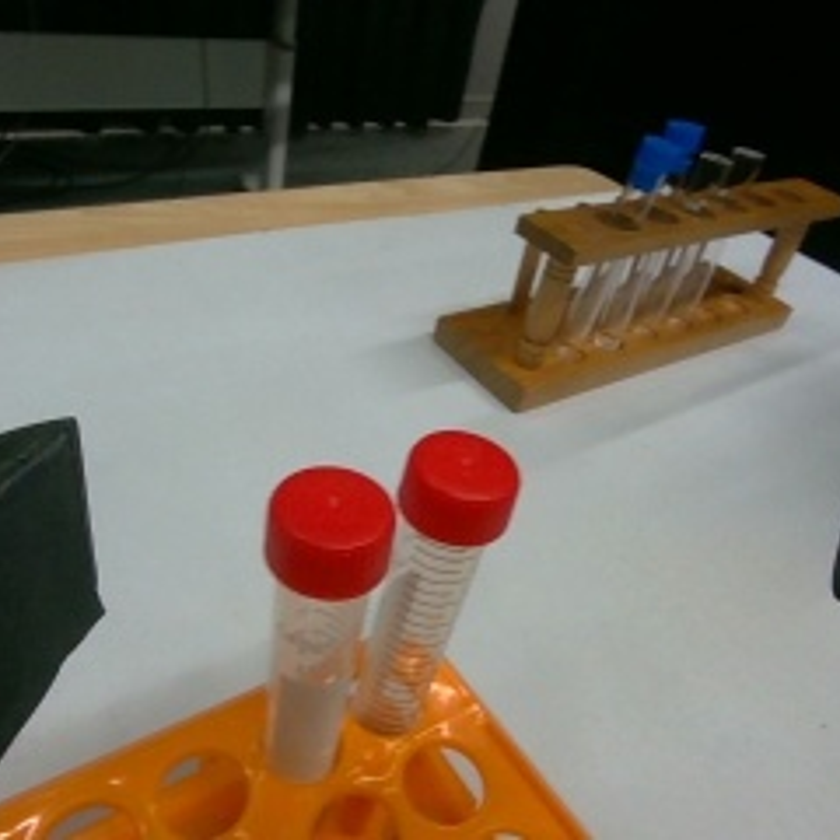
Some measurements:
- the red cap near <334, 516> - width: 1.9 cm
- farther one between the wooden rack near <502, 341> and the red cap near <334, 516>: The wooden rack
